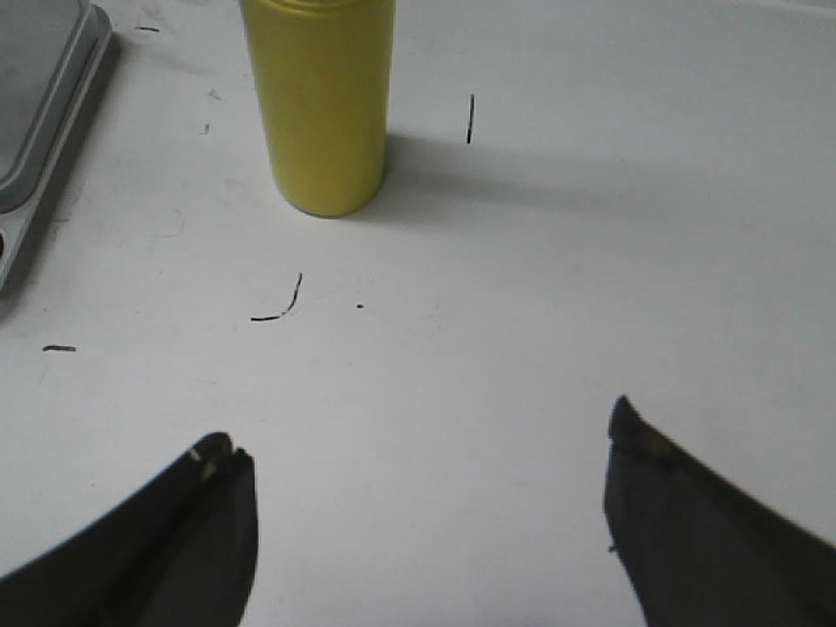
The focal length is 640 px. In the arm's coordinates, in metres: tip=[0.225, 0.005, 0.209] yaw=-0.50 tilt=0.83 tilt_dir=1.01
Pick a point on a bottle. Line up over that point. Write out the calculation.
Bottle: pixel (320, 52)
Where the gripper would land: (400, 566)
Error right in the picture ≈ -0.035 m
Error up in the picture ≈ 0.177 m
Picture right, in the arm's axes = (cos(yaw), sin(yaw)) = (cos(-0.50), sin(-0.50)) = (0.878, -0.479)
Picture up, in the arm's axes = (-sin(yaw), cos(yaw)) = (0.479, 0.878)
Move = error right · picture right + error up · picture up = -0.035 · (0.878, -0.479) + 0.177 · (0.479, 0.878) = (0.054, 0.172) m
Target = tip + move = (0.225, 0.005) + (0.054, 0.172) = (0.279, 0.177) m
Distance to move = √(0.054² + 0.172²) = 0.180 m
Lined up already (within 0.02 m)? 0.180 ≥ 0.02, so no
